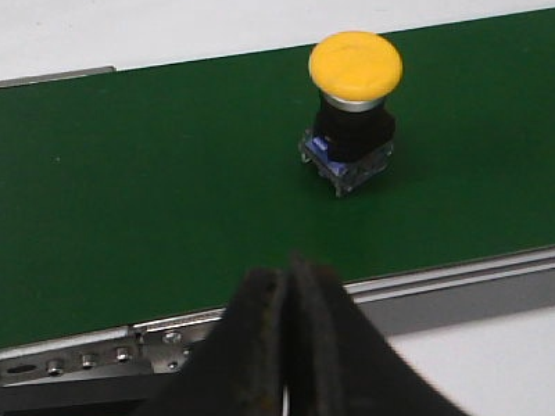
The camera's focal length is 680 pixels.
the point at (86,0) distance from lens:
50.0cm.
camera depth of the point at (215,221):
32.1cm.
the point at (181,214) distance from lens:
32.4cm.
real distance the point at (179,142) to the point at (383,323):
14.4cm.
Euclidean the point at (444,14)–the point at (181,214):
27.7cm.
camera depth of the point at (179,142):
34.6cm.
the point at (444,14) depth value:
49.0cm.
the point at (383,323) camera distance:
36.8cm.
